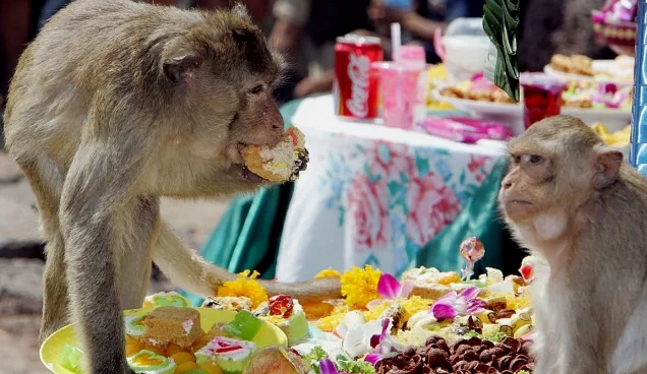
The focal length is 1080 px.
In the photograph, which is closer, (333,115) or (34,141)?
(34,141)

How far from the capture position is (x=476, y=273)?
419 cm

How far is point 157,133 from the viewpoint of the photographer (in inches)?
112

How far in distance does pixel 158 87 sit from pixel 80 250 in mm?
473

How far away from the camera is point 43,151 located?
3135mm

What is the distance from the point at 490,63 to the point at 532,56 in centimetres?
512

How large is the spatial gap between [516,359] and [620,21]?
2855 millimetres

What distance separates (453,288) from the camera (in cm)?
317

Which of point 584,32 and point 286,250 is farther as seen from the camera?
point 584,32

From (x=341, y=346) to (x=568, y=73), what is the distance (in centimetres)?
274

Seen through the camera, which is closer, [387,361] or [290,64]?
[387,361]

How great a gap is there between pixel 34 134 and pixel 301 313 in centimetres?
95

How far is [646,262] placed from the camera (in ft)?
7.18

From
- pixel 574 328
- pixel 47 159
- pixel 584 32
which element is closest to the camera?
pixel 574 328

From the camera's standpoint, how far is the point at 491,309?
3.04m

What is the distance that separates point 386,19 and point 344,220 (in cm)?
394

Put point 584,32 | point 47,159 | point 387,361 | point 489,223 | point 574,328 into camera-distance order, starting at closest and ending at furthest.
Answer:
point 574,328, point 387,361, point 47,159, point 489,223, point 584,32

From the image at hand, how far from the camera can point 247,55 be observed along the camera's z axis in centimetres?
302

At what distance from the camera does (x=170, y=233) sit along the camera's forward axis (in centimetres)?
346

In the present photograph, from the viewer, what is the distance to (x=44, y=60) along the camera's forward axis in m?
3.18

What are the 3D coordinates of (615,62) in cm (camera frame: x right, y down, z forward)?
(148, -63, 548)

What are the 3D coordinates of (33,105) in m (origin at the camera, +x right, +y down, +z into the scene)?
(-0.85, -0.24, 3.15)

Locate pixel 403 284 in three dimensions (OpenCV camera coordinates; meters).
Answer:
(0.24, 0.29, 3.24)
